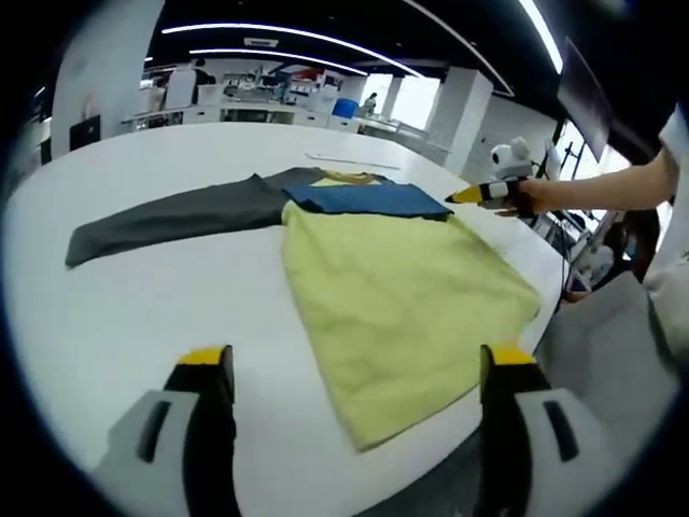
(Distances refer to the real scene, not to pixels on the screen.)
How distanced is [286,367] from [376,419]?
2.69 inches

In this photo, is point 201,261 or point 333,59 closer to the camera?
point 201,261

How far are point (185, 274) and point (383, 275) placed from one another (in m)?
0.195

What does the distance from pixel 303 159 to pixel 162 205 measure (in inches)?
13.80

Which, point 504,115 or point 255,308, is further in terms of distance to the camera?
point 504,115

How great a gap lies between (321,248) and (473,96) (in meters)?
4.888

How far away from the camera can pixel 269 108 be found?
1.965m

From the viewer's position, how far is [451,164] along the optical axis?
408.9cm

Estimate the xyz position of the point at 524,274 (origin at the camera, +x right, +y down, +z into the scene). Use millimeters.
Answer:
(327, 42, 345)

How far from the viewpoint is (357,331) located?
171 millimetres

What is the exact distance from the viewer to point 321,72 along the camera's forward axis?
210.75 inches

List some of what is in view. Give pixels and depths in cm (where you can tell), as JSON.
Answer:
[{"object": "grey sleeve", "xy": [162, 221], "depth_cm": 19.9}, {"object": "white table", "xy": [129, 312]}, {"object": "blue sleeve", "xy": [366, 199], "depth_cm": 36.7}]

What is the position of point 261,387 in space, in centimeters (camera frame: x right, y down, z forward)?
(-5.9, 8.5, 11.6)

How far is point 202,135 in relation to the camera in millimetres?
558

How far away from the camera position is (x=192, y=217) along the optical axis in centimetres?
21.9

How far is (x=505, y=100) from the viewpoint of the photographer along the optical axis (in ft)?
11.398

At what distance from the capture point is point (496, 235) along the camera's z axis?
0.460m

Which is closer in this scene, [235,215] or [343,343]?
[343,343]
